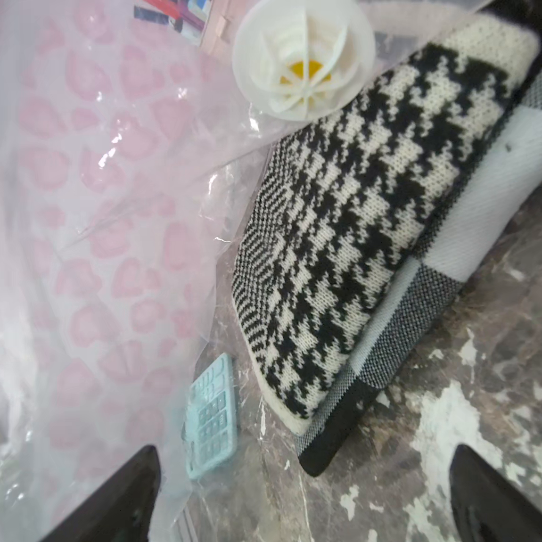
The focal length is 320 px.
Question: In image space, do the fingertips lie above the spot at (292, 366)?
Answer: No.

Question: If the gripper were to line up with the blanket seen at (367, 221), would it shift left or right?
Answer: I'd say right.

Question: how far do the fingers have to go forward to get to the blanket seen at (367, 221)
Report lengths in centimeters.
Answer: 9.8 cm along the approach axis.

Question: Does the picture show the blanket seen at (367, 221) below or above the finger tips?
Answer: In the picture, the blanket seen at (367, 221) is above the finger tips.

